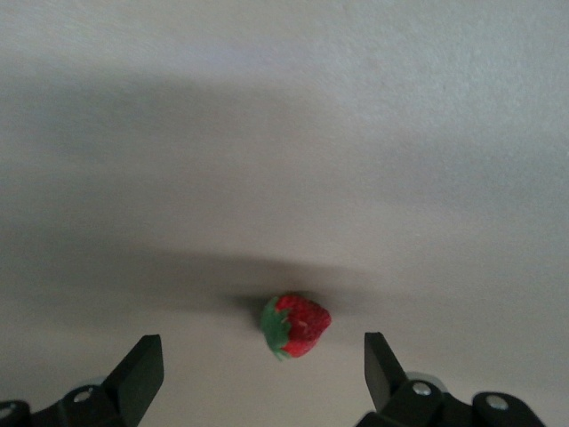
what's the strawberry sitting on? a plain pale surface
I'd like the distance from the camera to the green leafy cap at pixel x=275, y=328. 174 millimeters
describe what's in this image A red strawberry with a green leafy top lies on a plain pale surface, with two black gripper fingers reaching in from the bottom edge.
